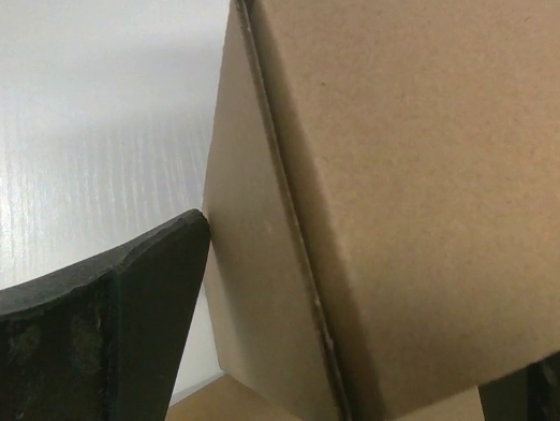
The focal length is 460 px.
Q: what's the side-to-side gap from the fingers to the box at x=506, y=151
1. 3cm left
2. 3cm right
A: 2
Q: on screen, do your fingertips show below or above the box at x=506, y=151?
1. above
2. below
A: 2
